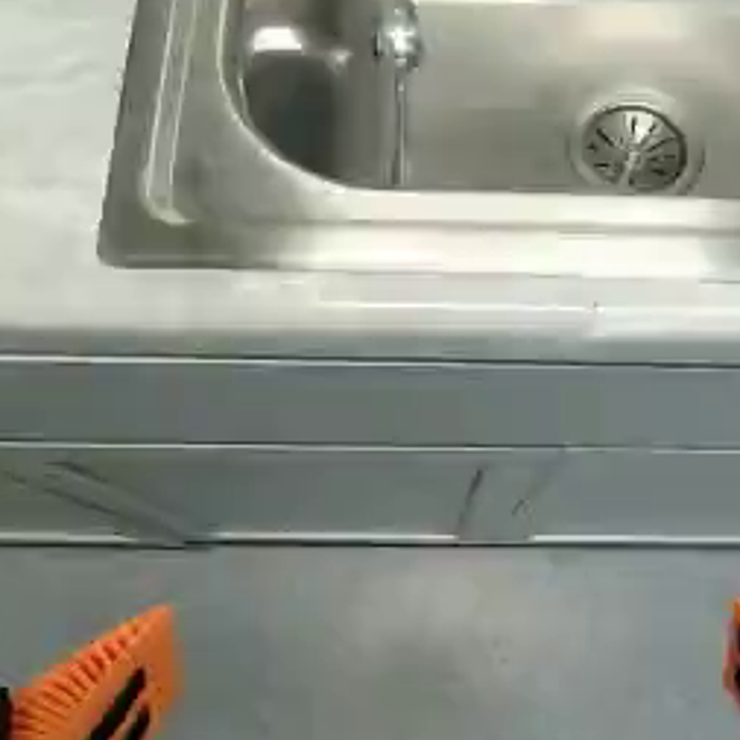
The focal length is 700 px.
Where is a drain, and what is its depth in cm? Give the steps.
Location: (630, 150)
Endpoints: (574, 147), (688, 147)
Apparent size = 688 − 574 = 114 px
True size ≈ 9.4 cm
Distance = focal length × true size / apparent size = 700 × 9.4 / 114 = 57.7 cm
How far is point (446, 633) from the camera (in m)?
1.09
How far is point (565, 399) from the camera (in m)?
0.38
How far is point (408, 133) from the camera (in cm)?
56.9
